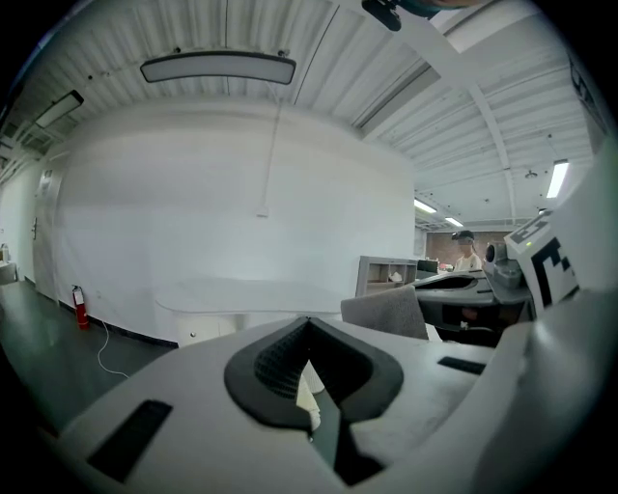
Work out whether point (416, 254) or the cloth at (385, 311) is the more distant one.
I think point (416, 254).
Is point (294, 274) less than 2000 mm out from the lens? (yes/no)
yes
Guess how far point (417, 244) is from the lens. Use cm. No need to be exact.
It's roughly 509 cm from the lens.
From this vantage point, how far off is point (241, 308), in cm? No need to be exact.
About 65 cm from the camera.
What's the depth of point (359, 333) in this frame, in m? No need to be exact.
Depth: 0.08 m.
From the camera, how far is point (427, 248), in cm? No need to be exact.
Point (427, 248) sits about 527 cm away.
